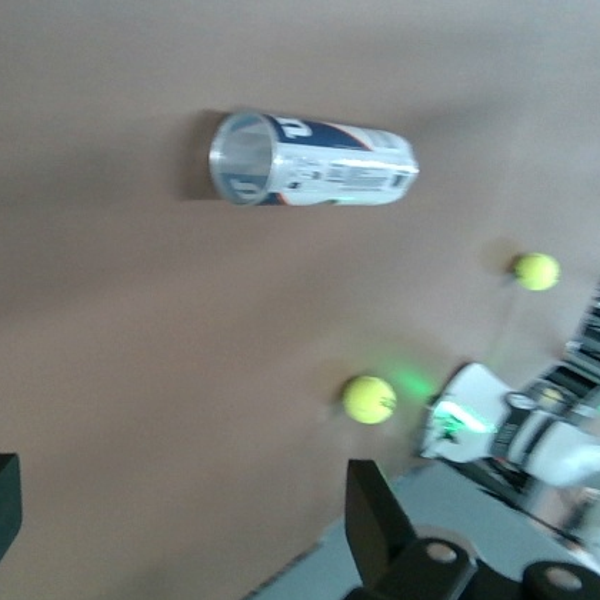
Operator: Grasp planning: width of the tennis can located at (310, 160) (centimetres)?
Robot: around 7.1 centimetres
